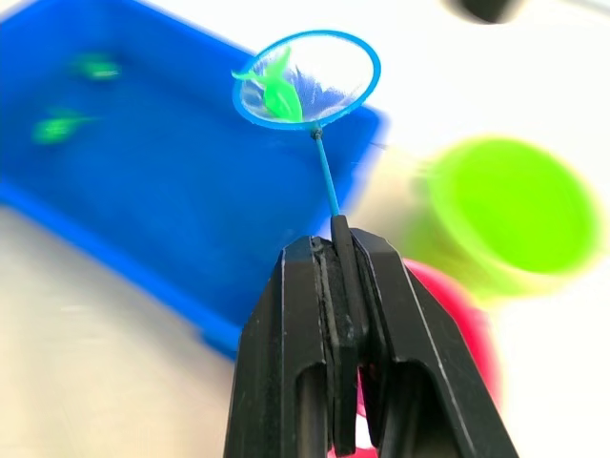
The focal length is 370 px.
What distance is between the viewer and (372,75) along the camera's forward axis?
19.3cm

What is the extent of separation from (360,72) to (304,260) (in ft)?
0.50

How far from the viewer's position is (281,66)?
0.18m

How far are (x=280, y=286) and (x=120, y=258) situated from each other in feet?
0.60

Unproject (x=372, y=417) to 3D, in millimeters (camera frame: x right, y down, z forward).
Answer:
(12, 33, 65)

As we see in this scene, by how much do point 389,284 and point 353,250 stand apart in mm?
15

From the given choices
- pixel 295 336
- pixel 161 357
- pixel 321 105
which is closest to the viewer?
pixel 295 336

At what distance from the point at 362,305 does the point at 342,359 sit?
10 mm

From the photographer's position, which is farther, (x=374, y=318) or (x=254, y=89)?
(x=254, y=89)

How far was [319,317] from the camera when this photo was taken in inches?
2.41

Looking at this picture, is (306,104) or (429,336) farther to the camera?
(306,104)

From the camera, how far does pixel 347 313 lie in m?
0.07

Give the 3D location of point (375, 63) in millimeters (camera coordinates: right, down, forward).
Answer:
(37, -86, 195)

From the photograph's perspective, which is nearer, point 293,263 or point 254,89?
point 293,263

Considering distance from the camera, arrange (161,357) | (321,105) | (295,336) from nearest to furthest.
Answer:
(295,336)
(321,105)
(161,357)

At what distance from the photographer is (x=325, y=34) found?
7.84 inches

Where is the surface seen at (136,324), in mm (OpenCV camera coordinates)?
(-117, 69, 258)

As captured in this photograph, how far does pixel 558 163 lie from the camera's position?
0.801 ft

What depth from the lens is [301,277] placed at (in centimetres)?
6.8

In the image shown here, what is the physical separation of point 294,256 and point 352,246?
13 mm

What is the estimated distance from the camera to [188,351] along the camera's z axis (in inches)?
9.98

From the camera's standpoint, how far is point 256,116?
0.20 meters
